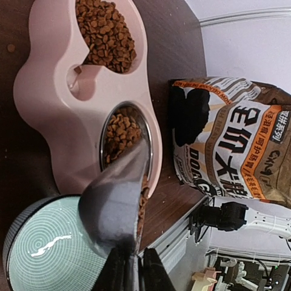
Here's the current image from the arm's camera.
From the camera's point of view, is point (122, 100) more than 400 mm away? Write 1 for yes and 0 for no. 0
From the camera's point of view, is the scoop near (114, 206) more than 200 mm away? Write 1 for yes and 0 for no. 0
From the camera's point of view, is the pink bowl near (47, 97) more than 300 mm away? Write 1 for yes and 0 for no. 0
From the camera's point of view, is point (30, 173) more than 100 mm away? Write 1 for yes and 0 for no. 1
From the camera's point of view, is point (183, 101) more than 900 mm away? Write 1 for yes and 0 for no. 0
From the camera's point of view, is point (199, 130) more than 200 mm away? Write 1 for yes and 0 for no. 1
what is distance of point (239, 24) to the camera The depth is 723 mm.
